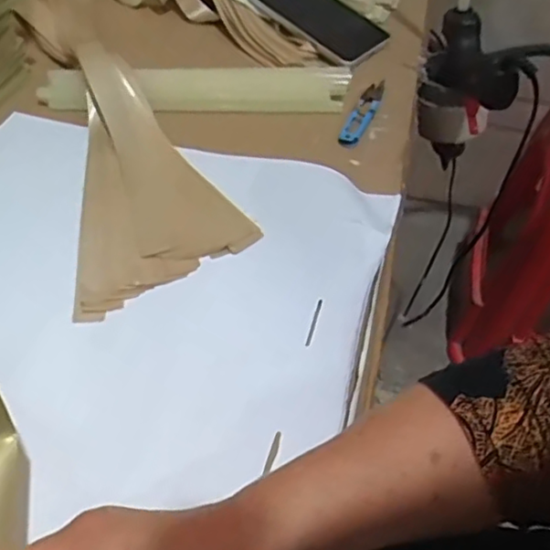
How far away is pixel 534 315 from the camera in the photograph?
1178 millimetres

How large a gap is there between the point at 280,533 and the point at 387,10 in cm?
66.5

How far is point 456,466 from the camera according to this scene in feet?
1.07

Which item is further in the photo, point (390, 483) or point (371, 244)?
point (371, 244)

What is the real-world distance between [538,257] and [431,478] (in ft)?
2.81

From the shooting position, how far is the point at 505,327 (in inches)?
48.06

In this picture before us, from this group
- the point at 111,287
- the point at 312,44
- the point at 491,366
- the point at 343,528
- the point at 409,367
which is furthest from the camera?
the point at 409,367

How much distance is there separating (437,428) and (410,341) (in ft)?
3.38

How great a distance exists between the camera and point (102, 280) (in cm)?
49.7

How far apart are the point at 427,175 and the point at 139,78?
3.204 feet

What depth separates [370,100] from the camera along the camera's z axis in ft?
2.15

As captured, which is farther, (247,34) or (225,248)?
(247,34)

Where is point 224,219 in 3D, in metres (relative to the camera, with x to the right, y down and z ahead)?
(-0.043, -0.047, 0.538)

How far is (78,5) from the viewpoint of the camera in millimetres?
758

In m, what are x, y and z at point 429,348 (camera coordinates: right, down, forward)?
(0.324, 0.154, 1.340)

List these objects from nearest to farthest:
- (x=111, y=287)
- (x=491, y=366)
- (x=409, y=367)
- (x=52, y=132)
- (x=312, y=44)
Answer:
(x=491, y=366) < (x=111, y=287) < (x=52, y=132) < (x=312, y=44) < (x=409, y=367)

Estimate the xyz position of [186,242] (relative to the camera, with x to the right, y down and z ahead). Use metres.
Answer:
(-0.073, -0.027, 0.519)

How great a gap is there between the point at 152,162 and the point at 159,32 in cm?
30.3

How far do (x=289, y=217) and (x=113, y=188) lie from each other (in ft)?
0.53

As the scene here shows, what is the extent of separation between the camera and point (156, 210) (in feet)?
1.80

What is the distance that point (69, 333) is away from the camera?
1.545 feet

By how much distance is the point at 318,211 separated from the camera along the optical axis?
524mm

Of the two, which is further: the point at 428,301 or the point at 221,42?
the point at 428,301
